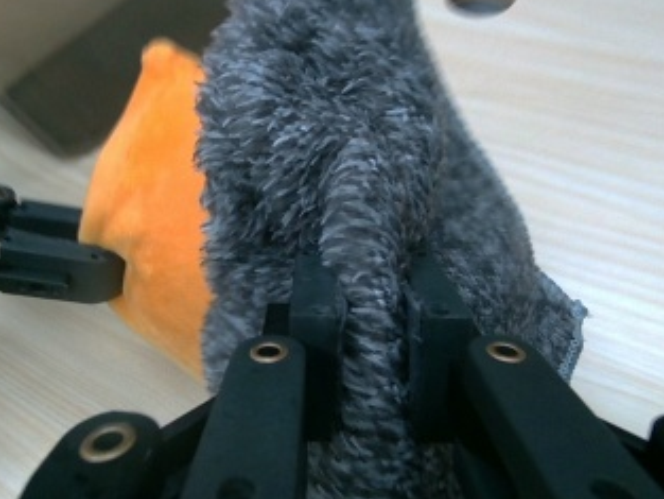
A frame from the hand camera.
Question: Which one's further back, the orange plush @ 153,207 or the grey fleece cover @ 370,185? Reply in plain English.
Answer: Given the orange plush @ 153,207 and the grey fleece cover @ 370,185, the farther one from the lens is the orange plush.

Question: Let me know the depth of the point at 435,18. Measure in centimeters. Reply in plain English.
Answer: In camera coordinates, the point at 435,18 has a depth of 34 centimeters.

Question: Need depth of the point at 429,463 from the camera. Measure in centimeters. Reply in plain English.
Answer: The distance from the camera to the point at 429,463 is 8 centimeters.

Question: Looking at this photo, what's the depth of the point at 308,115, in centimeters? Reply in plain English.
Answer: The point at 308,115 has a depth from the camera of 9 centimeters.

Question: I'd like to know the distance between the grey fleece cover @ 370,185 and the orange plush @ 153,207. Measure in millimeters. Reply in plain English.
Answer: Going straight from the grey fleece cover @ 370,185 to the orange plush @ 153,207 covers 96 millimeters.

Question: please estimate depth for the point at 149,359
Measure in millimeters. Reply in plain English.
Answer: The distance from the camera to the point at 149,359 is 229 millimeters.

